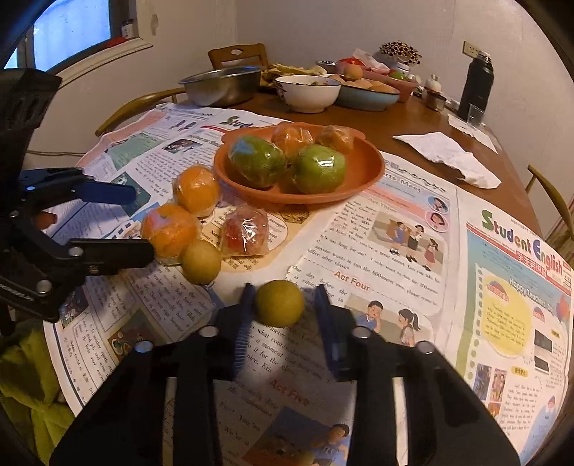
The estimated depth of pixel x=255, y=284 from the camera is 13.5 cm.
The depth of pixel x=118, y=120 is 69.5 cm.
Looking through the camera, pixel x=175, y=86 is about 88.4 cm away.
